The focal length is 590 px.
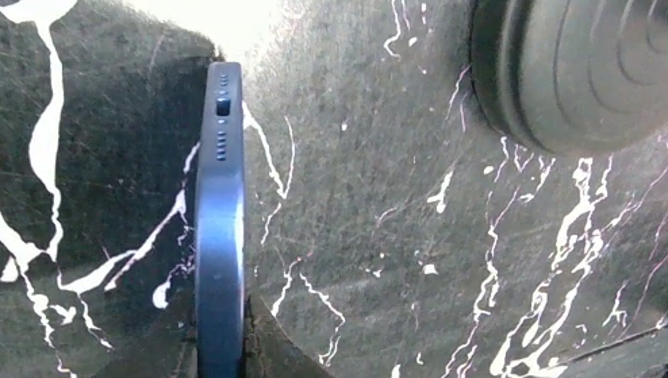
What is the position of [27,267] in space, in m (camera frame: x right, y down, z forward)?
(-0.080, 0.020, 0.140)

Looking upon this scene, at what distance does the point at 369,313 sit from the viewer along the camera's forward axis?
0.226 m

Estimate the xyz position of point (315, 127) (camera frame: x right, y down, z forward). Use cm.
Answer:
(-0.6, -1.7, 16.7)

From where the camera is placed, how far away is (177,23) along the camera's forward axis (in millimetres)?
132

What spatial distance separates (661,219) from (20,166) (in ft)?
0.935

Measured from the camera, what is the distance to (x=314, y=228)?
7.39 inches

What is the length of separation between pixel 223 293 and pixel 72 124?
6.6 centimetres

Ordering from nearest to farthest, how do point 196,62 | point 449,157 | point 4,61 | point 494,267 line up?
point 4,61 → point 196,62 → point 449,157 → point 494,267

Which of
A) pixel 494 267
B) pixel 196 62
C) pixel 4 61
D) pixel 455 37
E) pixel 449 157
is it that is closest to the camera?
pixel 4 61

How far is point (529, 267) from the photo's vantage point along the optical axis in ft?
0.873

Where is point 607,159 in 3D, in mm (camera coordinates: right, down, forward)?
(106, -11, 252)

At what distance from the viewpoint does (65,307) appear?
152 mm

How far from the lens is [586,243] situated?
0.916ft

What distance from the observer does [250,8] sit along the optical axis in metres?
0.140

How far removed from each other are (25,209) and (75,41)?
0.143 feet

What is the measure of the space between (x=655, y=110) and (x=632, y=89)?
21 millimetres

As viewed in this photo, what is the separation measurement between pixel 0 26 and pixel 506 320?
242mm

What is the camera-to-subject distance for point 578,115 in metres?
0.195

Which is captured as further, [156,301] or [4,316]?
[156,301]

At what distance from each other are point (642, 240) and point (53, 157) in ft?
0.908

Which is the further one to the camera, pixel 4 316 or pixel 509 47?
pixel 509 47

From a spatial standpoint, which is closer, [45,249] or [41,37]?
[41,37]

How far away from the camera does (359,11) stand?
15.7 centimetres
